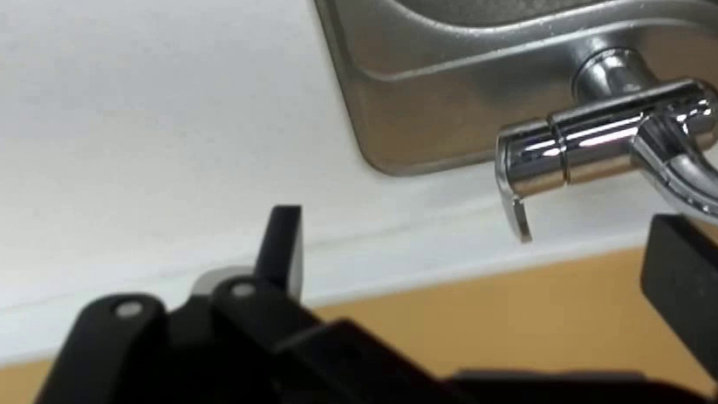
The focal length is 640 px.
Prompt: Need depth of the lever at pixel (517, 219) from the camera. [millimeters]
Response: 431 millimetres, roughly.

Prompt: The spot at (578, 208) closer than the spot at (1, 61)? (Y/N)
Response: N

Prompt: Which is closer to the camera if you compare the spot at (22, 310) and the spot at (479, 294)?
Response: The spot at (479, 294).

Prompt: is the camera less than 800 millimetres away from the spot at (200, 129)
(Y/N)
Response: Y

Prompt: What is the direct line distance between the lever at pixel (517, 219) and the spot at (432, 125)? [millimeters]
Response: About 99 millimetres, straight-line.

